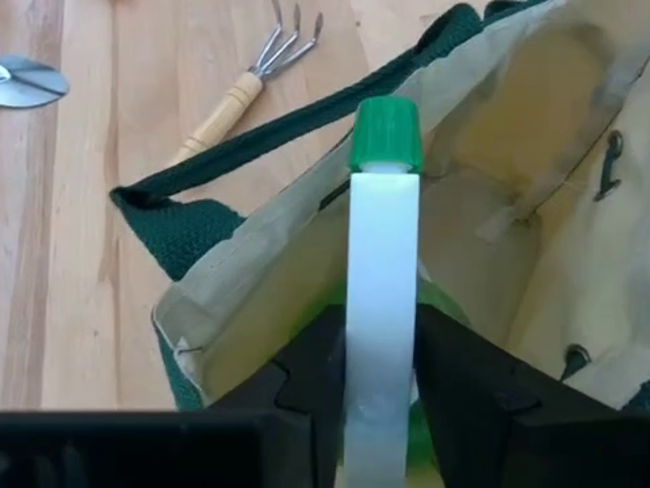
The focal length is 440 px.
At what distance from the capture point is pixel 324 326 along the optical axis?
0.090 m

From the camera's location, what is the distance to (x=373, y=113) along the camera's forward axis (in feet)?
0.303

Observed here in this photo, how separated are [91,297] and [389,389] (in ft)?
0.808

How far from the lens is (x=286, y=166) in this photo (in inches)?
11.53

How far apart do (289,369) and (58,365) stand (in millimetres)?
251

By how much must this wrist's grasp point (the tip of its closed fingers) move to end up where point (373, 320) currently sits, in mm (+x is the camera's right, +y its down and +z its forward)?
(-3, -4, -21)

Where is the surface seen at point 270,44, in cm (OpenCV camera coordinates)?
(-4.2, -15.2, 33.3)

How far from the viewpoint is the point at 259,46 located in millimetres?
336

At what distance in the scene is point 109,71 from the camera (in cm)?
34.5

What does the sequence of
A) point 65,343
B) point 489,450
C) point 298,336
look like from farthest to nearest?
point 65,343 → point 298,336 → point 489,450

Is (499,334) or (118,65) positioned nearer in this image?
(499,334)

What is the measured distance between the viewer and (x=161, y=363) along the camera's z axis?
255 mm

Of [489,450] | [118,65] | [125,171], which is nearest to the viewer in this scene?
[489,450]

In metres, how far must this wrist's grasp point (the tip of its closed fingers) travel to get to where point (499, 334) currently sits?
0.145

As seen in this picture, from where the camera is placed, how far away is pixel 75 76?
34.7 cm

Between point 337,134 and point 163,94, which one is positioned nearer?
point 337,134

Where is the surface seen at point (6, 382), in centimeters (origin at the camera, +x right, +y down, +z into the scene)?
(-19.1, 8.3, 26.2)

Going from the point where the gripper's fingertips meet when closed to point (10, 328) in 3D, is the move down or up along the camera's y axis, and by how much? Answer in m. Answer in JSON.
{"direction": "down", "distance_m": 0.034}

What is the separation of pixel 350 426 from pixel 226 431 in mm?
60

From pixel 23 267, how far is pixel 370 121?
0.950 ft

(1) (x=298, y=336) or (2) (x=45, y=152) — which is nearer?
(1) (x=298, y=336)

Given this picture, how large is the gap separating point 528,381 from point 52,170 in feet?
1.136

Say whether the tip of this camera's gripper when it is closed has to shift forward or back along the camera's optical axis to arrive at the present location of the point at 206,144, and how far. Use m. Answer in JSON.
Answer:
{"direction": "forward", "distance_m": 0.179}

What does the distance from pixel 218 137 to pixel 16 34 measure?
23.3cm

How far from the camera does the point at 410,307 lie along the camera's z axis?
8.8 centimetres

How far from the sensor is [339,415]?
0.087 m

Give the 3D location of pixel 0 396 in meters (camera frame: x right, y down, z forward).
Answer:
(-0.192, 0.090, 0.259)
